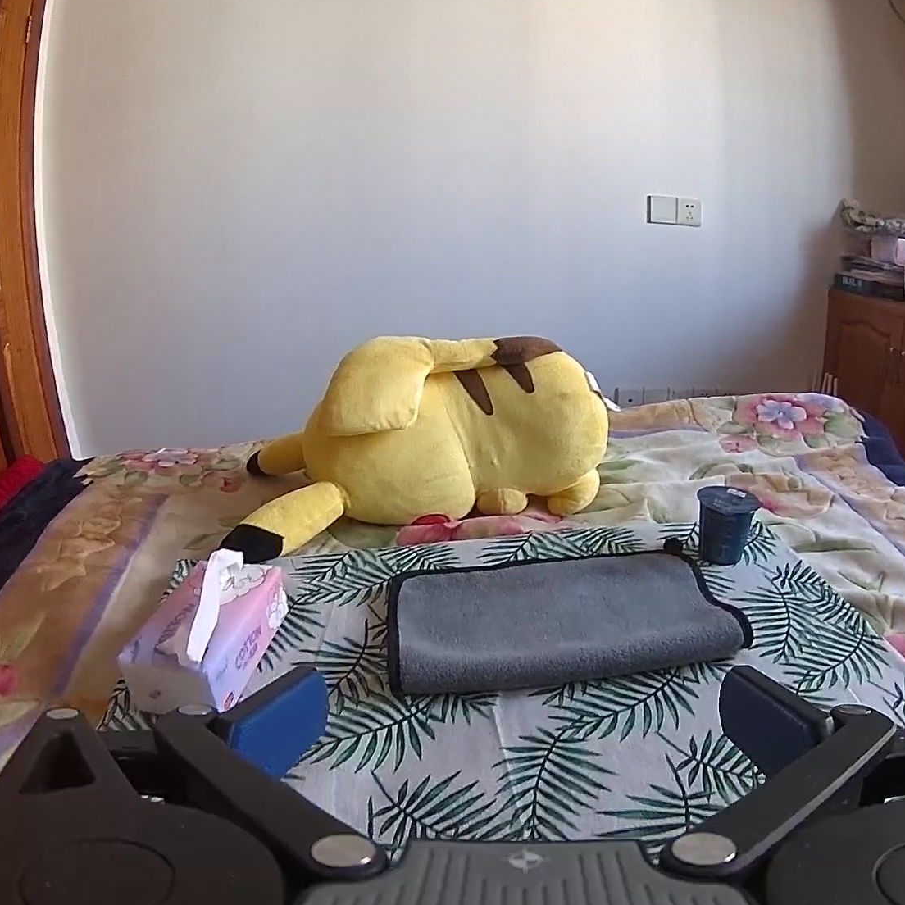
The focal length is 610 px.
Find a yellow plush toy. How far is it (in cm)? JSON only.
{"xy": [439, 447], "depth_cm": 70.5}
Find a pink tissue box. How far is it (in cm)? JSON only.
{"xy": [215, 650], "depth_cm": 39.6}
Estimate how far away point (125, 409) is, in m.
1.55
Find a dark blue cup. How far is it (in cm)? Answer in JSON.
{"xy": [724, 525], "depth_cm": 59.4}
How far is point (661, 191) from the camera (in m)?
1.54
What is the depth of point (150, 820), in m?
0.06
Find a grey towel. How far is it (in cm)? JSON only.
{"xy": [564, 622], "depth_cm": 50.8}
